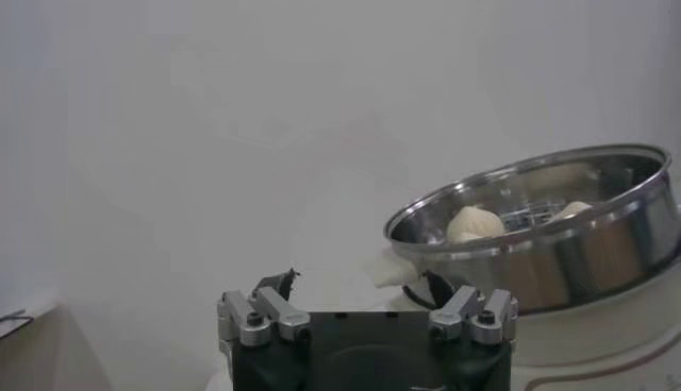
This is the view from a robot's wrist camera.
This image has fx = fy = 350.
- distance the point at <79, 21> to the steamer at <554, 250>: 31.6 inches.
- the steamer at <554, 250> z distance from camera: 11.5 inches.
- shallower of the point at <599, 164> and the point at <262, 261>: The point at <599, 164>.
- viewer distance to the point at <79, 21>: 24.1 inches.
